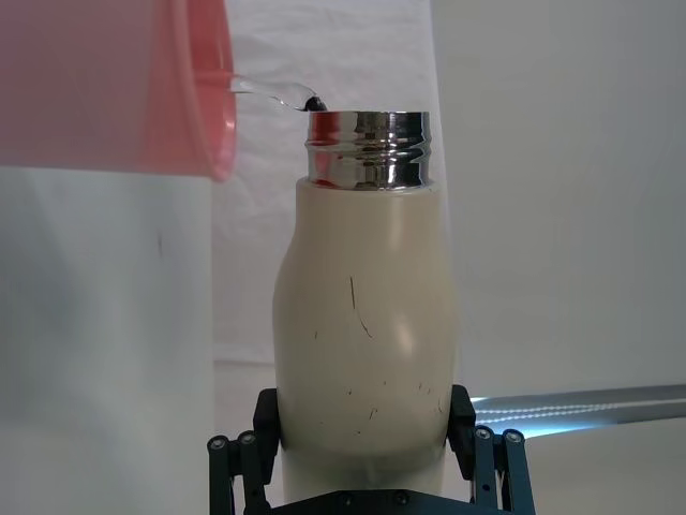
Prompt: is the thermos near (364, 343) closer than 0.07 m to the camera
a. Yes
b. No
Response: b

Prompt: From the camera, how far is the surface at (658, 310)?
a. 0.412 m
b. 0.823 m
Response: b

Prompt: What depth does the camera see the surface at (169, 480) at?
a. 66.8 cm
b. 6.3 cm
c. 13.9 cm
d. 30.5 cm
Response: d

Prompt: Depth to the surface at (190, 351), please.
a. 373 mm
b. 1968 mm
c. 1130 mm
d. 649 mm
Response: a

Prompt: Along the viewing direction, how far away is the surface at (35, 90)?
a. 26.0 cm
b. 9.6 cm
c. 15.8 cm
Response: b

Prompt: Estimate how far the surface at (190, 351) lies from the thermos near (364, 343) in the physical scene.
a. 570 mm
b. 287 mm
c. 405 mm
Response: b

